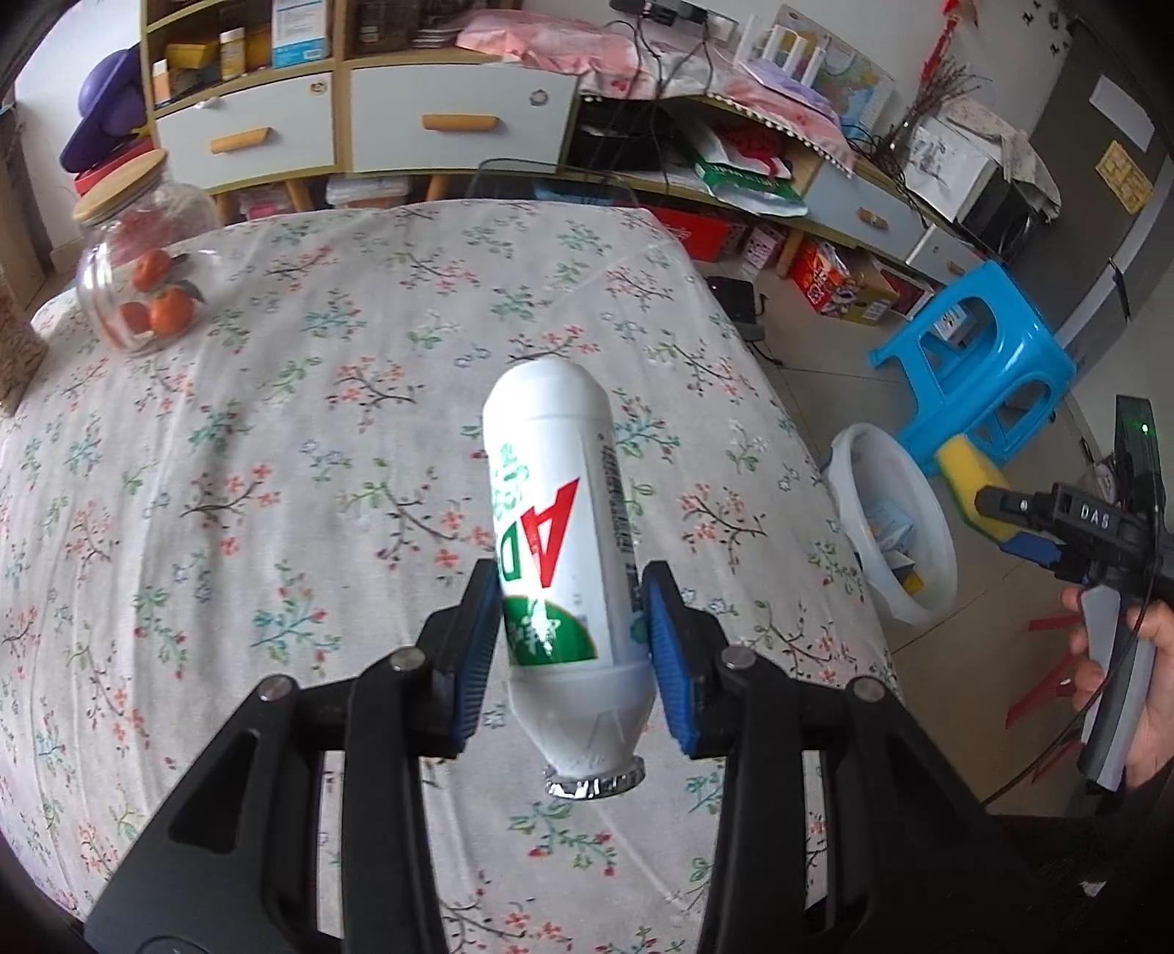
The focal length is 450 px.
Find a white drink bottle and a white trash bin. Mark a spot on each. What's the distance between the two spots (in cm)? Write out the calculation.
White drink bottle: pixel (580, 667), depth: about 9.3 cm
White trash bin: pixel (870, 468), depth: about 37.6 cm
Difference in the image plane: about 29.8 cm
Depth difference = 37.6 - 9.3 = 28.3 cm
Distance = sqrt(difference in the image plane^2 + depth difference^2) = sqrt(29.8^2 + 28.3^2) = 41.1 cm
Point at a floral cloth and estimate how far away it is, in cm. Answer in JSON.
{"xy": [254, 498], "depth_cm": 19.5}
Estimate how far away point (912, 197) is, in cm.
82.3
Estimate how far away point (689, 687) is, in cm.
7.0
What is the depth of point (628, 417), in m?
0.272
